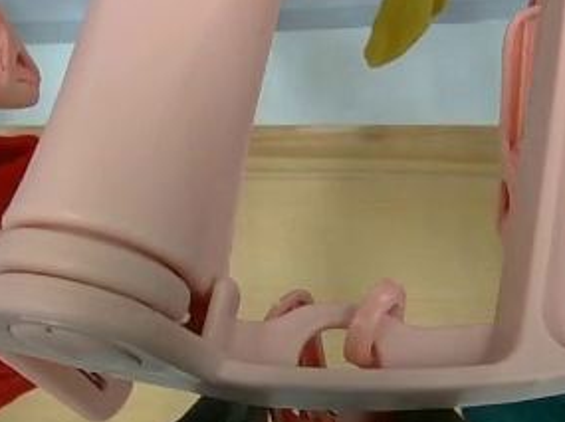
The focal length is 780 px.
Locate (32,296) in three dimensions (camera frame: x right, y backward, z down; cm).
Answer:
(-3.1, -9.7, 1.1)

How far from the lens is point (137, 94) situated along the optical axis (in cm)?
10.9

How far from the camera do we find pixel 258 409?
0.123 metres

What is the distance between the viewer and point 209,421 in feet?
0.353

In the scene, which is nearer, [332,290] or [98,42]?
[98,42]

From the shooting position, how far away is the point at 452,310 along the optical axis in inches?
20.47

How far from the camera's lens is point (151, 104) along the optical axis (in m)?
0.109

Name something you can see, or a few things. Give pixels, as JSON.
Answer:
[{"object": "ring", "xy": [272, 367]}]

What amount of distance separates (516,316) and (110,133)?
6.0 centimetres

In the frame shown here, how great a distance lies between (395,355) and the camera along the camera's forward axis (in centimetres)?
11.3

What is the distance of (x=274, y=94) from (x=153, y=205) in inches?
20.39

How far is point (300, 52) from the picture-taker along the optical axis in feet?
2.069

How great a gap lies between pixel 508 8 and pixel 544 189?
59.5 cm

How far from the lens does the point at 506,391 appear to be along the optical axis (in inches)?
3.96

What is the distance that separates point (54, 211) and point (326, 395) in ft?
0.143

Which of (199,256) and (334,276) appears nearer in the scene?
(199,256)

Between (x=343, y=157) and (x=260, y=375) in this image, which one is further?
(x=343, y=157)

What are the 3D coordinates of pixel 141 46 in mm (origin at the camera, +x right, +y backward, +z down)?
(-20, -112, -23)
